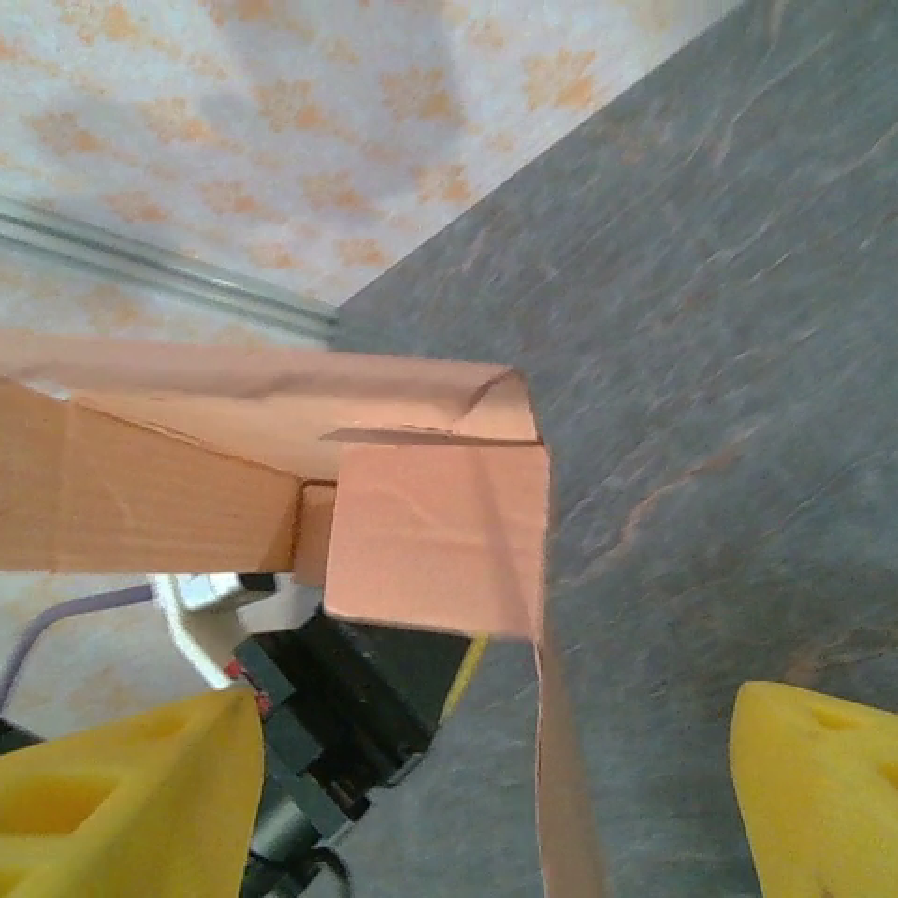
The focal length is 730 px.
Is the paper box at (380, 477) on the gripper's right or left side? left
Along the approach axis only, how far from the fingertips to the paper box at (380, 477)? approximately 5.9 centimetres
